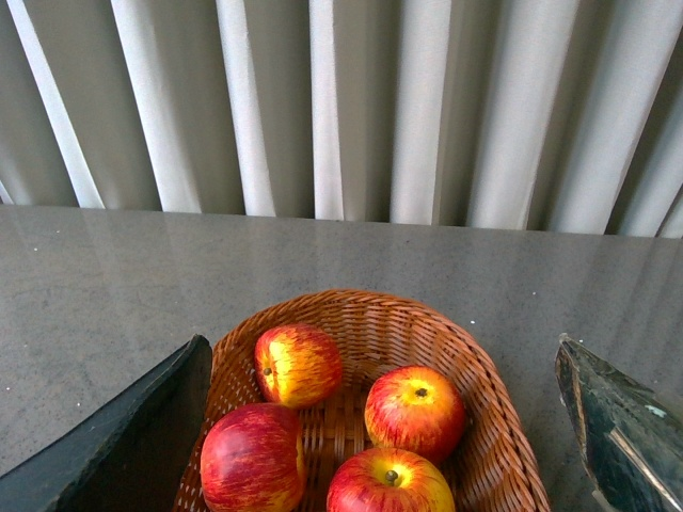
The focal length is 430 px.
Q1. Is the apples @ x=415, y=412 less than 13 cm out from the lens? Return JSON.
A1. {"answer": false}

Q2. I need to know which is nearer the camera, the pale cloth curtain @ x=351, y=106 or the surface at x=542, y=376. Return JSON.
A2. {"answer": "surface at x=542, y=376"}

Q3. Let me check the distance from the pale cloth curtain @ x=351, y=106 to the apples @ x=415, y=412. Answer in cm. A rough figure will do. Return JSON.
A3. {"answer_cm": 44}

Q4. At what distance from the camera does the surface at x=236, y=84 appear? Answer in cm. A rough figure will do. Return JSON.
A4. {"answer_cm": 58}

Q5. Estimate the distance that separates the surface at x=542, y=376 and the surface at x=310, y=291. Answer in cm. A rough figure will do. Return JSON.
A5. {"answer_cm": 27}

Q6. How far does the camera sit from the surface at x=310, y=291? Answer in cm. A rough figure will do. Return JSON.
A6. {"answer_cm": 53}

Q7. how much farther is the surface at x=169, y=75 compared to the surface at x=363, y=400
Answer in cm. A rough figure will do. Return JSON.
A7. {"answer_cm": 22}

